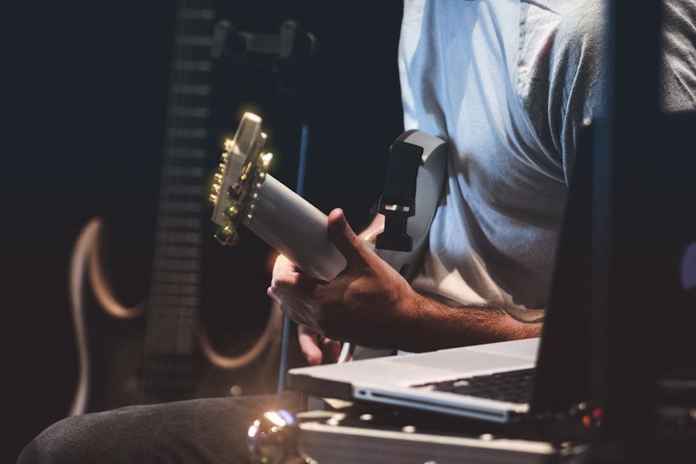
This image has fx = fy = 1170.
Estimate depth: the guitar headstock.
Somewhere near 1.29 m.
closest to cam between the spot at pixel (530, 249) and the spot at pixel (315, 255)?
Should be the spot at pixel (315, 255).
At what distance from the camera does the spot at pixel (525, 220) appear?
That's 1.69 m.
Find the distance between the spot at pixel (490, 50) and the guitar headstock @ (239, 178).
Roughly 0.61 m in a straight line.
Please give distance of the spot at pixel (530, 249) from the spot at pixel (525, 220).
Somewhere around 0.04 m.
